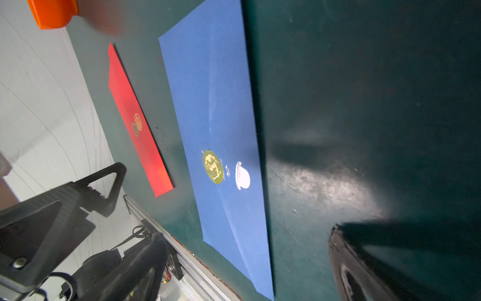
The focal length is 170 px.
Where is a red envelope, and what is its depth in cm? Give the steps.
Location: (119, 85)
Edges: (110, 63), (165, 192)
Size in pixels = sqrt((165 - 110)^2 + (192 - 63)^2) = 140 px
Real size ≈ 22.1 cm
Distance = focal length * real size / size in pixels = 170 * 22.1 / 140 = 26.8 cm
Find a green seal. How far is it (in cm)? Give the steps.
Location: (213, 164)
Edges: (207, 150), (219, 183)
Size in pixels = sqrt((219 - 207)^2 + (183 - 150)^2) = 35 px
Real size ≈ 3.1 cm
Distance = focal length * real size / size in pixels = 170 * 3.1 / 35 = 15.1 cm
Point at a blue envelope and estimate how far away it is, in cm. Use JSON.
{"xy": [203, 46], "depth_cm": 12.3}
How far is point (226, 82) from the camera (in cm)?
11.7
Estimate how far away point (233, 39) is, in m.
0.104
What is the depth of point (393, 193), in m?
0.071
